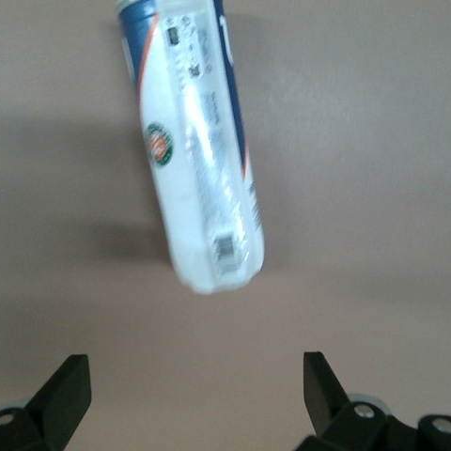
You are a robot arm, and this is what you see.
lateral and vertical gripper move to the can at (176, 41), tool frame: left 0.017m, up 0.169m
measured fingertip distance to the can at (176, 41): 0.190m
